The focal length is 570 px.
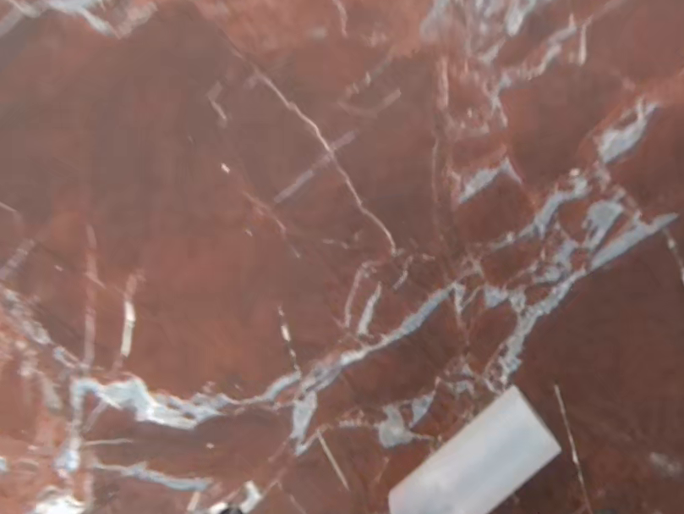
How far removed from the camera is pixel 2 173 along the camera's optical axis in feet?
0.635

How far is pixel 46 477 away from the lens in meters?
0.169

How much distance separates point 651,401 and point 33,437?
0.160 metres

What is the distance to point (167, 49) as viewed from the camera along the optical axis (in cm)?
18.0

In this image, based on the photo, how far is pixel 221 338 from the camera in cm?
15.7

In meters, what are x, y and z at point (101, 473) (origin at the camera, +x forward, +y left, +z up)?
(0.163, 0.061, -0.052)

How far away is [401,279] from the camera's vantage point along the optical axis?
143mm

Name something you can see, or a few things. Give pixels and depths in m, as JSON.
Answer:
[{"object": "loose translucent pen cap", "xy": [472, 469], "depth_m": 0.121}]

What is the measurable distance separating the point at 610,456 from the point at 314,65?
0.392ft

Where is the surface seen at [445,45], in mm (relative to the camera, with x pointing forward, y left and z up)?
(148, -28, 54)

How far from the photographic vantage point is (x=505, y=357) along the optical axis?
131 millimetres

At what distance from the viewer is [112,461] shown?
0.533 feet

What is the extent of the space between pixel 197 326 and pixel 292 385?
0.031m

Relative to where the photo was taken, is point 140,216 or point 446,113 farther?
point 140,216

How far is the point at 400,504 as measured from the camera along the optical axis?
130mm

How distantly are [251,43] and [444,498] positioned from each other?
0.413 feet

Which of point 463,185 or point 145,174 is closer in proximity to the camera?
point 463,185

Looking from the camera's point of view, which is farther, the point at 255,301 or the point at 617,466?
the point at 255,301
